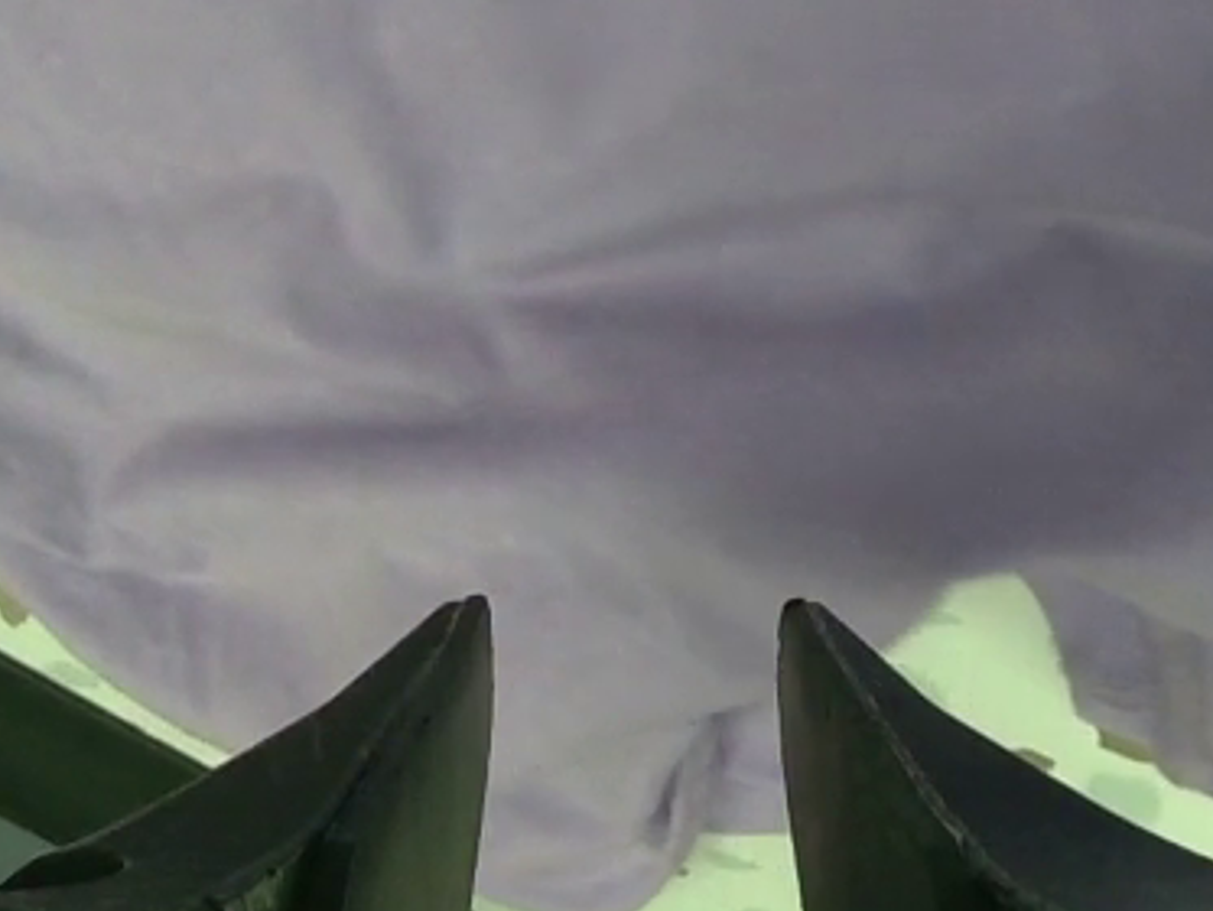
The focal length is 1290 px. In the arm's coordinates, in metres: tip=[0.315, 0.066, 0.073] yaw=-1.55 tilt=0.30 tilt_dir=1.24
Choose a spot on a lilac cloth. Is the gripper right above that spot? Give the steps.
Lilac cloth: at (642, 157)
Going straight down, the gripper lands at: (757, 299)
Offset right in the image ≈ -0.019 m
Offset up in the image ≈ 0.021 m
Image right, in the arm's axes = (cos(yaw), sin(yaw)) = (cos(-1.55), sin(-1.55)) = (0.021, -1.000)
Image up, in the arm's axes = (-sin(yaw), cos(yaw)) = (1.000, 0.021)
Move = offset right × image right + offset up × image up = -0.019 × (0.021, -1.000) + 0.021 × (1.000, 0.021) = (0.021, 0.019) m
New position = tip + move = (0.315, 0.066) + (0.021, 0.019) = (0.336, 0.085) m
Length of the move = √(0.021² + 0.019²) = 0.028 m
Lined up (within 0.02 m)? 0.028 ≥ 0.02, so no
